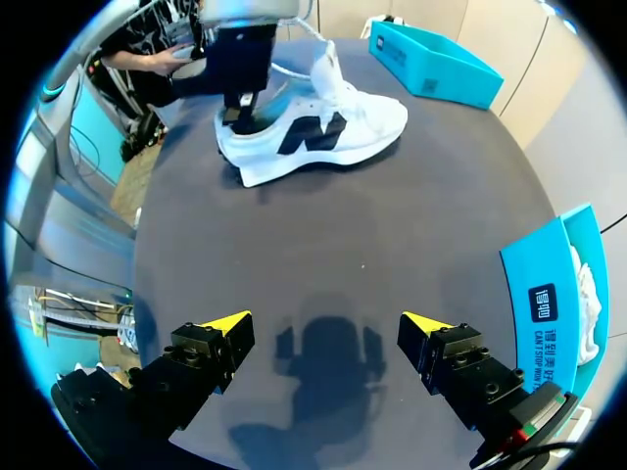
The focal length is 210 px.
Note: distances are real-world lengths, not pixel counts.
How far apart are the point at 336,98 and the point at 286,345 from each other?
0.319 m

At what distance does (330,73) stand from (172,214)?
0.331 m

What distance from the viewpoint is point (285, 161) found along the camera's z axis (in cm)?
27.4

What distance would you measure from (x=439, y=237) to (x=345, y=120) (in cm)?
21.2

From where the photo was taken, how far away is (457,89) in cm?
35.2

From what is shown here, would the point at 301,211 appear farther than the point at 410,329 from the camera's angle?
Yes

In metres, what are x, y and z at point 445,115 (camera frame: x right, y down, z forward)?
(0.283, -0.302, 0.367)

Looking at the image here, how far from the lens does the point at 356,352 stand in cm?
22.1

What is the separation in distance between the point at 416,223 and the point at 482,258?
0.128 meters

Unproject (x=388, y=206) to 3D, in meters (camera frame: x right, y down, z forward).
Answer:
(0.087, -0.049, 0.283)

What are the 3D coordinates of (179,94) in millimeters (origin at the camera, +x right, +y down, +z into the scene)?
(-158, -157, 134)

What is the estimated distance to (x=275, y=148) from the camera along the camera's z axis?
9.76 inches

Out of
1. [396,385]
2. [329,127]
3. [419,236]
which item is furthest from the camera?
[419,236]

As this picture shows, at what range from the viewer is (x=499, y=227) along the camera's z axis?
0.272m

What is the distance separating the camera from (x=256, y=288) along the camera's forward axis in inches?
9.72

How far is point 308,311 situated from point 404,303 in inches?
4.73

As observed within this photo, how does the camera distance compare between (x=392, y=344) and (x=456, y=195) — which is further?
(x=456, y=195)

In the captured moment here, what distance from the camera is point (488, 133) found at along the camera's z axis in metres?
0.358

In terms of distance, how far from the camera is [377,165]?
12.08 inches

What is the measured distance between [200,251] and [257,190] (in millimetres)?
126

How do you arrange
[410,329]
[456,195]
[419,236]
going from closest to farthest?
[410,329] → [419,236] → [456,195]

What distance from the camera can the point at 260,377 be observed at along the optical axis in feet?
0.684
